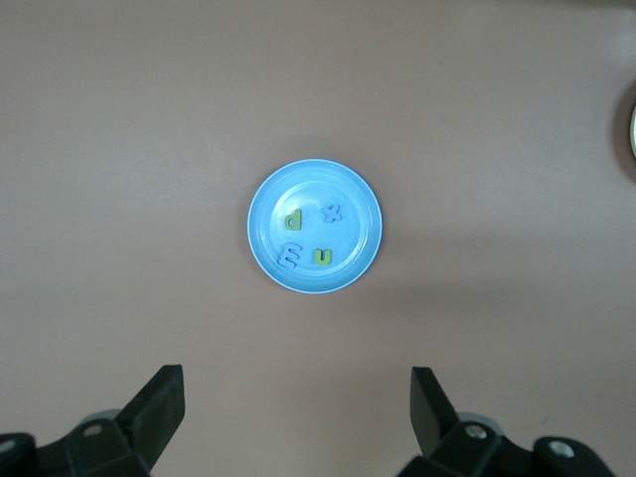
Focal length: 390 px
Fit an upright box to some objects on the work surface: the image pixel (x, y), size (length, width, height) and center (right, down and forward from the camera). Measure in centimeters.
1. blue plate: [314, 226]; [19.6, 19.6, 2.1]; [-0.4, -1.8, 58.9] cm

